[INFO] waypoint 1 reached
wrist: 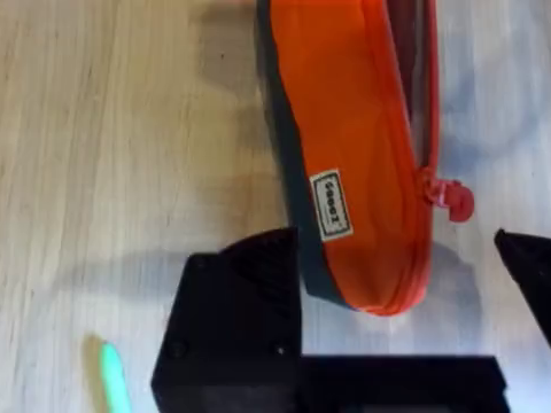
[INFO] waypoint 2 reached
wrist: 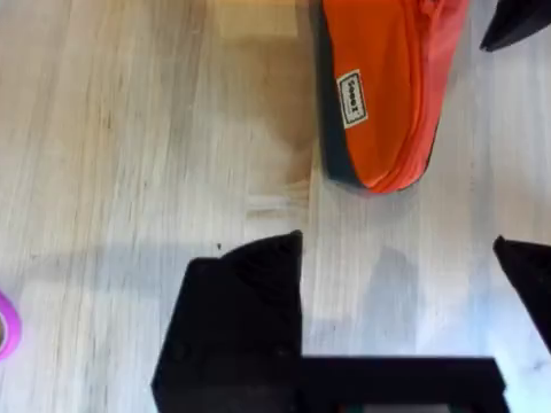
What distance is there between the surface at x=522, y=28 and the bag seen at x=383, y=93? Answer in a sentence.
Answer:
The actual distance between the surface at x=522, y=28 and the bag seen at x=383, y=93 is close to 8.6 cm.
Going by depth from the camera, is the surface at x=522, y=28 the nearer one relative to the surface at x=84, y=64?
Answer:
yes
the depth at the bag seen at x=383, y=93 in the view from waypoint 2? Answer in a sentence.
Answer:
Along the camera's viewing axis, the bag seen at x=383, y=93 in the view from waypoint 2 is 27.3 cm out.
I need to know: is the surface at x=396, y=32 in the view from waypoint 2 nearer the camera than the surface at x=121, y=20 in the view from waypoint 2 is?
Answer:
yes
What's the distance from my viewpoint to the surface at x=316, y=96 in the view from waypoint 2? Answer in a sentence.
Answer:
The z-distance from the camera to the surface at x=316, y=96 in the view from waypoint 2 is 33.4 cm.
